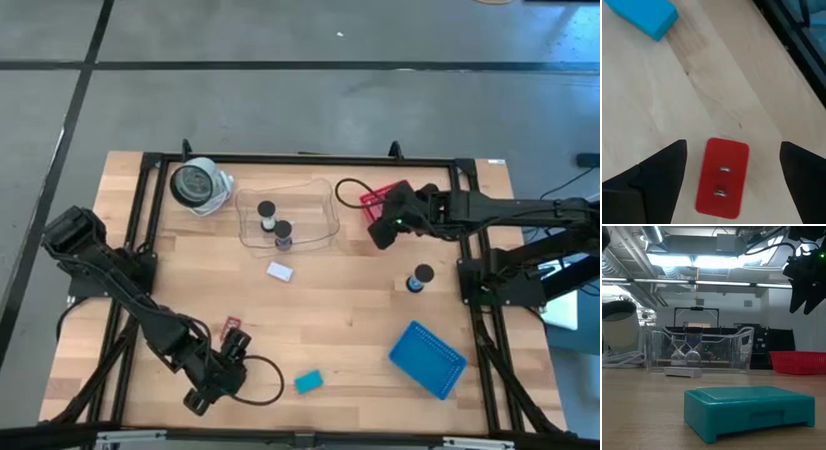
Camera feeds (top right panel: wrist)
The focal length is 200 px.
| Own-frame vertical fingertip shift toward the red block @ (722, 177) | down |
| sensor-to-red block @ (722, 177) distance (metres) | 0.121 |
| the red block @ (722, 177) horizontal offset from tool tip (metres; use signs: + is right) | -0.005 |
